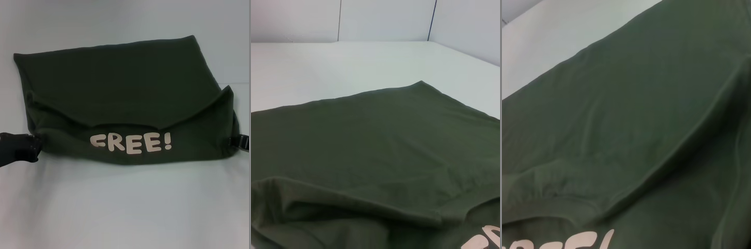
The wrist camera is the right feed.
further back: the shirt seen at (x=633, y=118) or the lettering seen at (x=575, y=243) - the shirt
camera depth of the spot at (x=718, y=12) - 40.2 cm
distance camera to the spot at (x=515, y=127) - 54.9 cm
